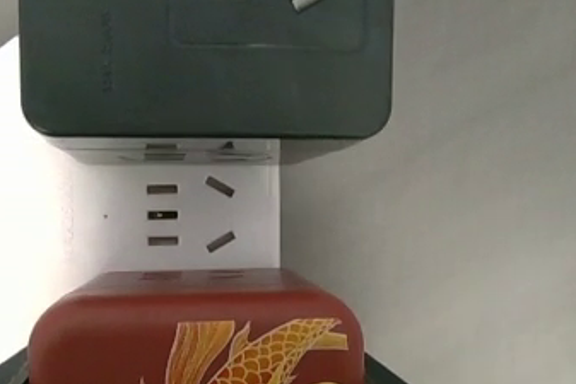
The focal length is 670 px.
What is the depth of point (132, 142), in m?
0.101
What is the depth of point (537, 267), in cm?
18.6
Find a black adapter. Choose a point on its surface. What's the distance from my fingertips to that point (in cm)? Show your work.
Where the fingertips would meet: at (200, 360), depth ~ 14.9 cm
Black adapter: at (204, 5), depth ~ 9.3 cm
Forward = object depth - fingertip depth = 9.3 - 14.9 = -5.6 cm
Right of the fingertips ~ 0.2 cm
Down from the fingertips ~ -5.6 cm
Straight-line distance = sqrt(forward**2 + right**2 + down**2) = sqrt((-5.6)**2 + 0.2**2 + (-5.6)**2) = 7.9 cm
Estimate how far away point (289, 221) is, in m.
0.195
